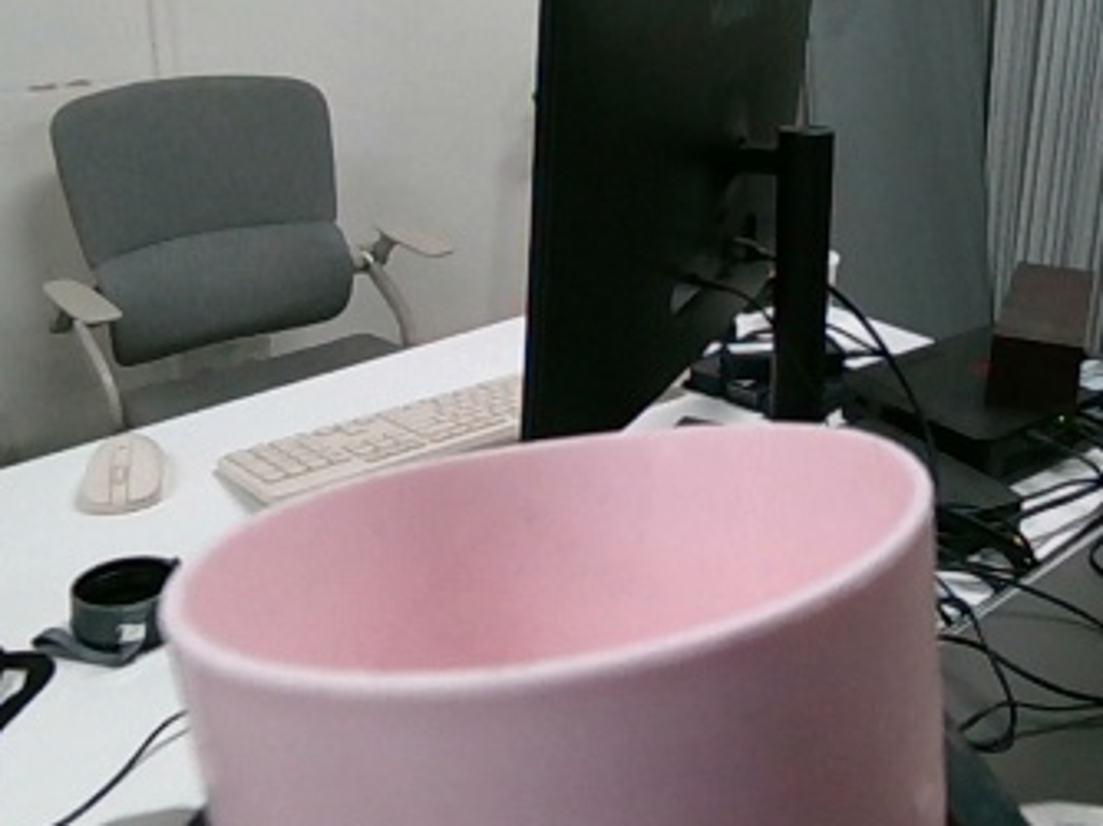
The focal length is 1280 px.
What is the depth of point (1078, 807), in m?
0.744
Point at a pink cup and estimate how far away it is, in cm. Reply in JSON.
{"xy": [576, 758], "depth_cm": 8.8}
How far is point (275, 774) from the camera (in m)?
0.093
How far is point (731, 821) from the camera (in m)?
0.092
